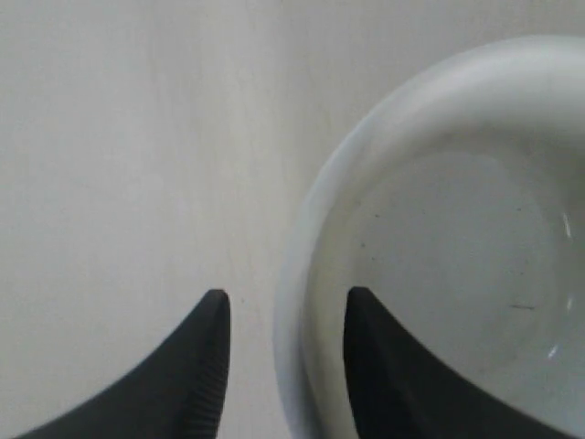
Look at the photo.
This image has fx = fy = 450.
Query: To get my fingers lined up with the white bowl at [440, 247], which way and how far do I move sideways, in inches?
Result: right: 2.0 in
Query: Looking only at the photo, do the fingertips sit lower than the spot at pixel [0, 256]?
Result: yes
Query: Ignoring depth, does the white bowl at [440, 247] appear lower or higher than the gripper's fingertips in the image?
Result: higher
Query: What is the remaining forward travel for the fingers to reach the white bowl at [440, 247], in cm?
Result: 3.7 cm
